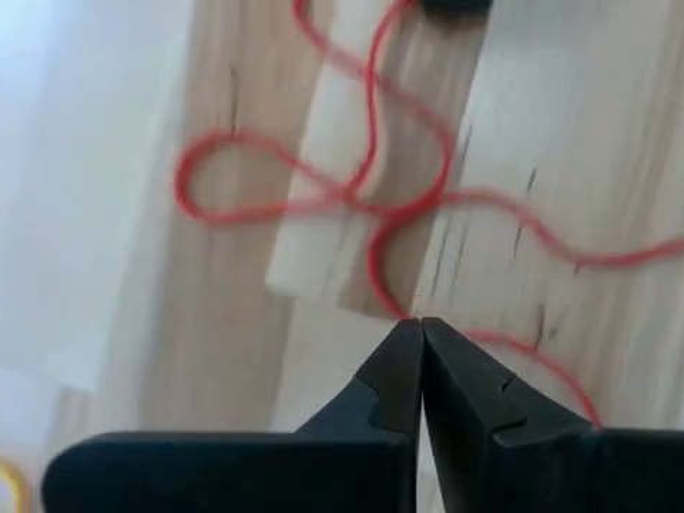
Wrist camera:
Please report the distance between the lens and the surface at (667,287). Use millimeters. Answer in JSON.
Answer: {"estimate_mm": 121}
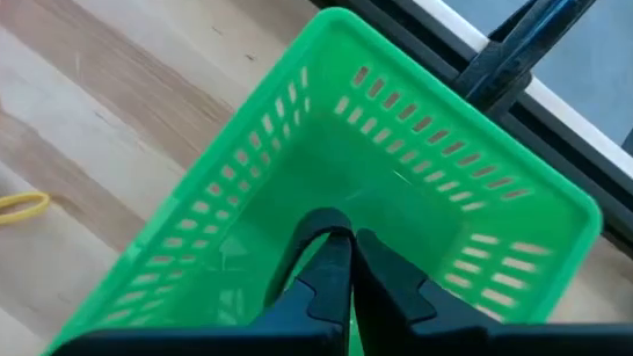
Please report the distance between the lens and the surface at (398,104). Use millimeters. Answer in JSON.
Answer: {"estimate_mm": 134}
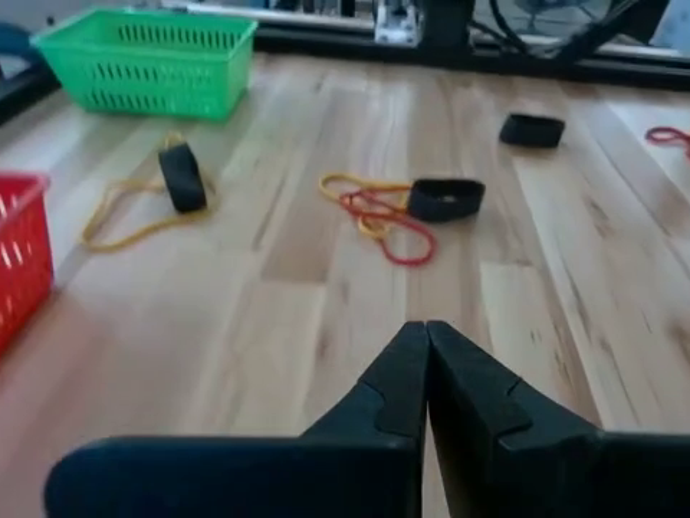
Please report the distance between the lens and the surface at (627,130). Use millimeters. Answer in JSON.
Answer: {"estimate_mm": 432}
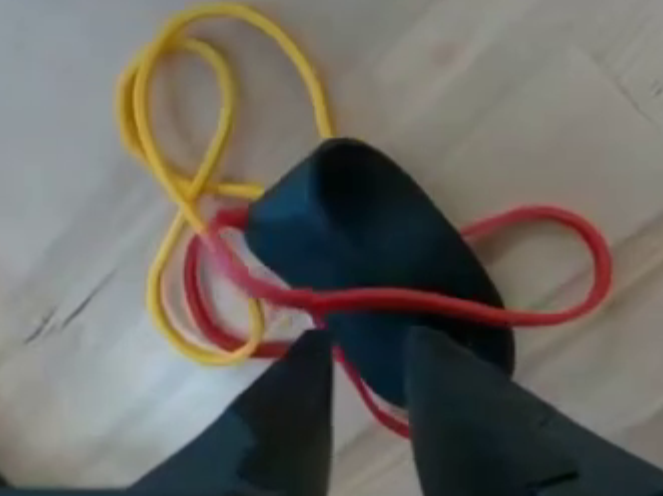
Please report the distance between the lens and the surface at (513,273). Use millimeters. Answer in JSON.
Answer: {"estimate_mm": 123}
